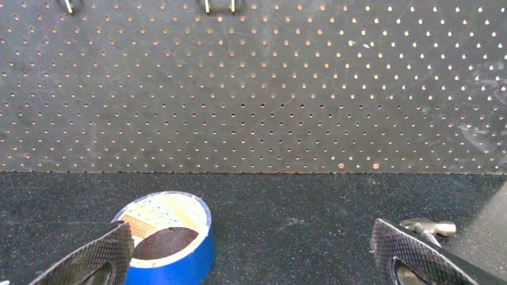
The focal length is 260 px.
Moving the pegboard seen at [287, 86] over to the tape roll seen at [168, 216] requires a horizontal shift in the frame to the left.
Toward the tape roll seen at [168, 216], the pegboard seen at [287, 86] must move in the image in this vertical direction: down.
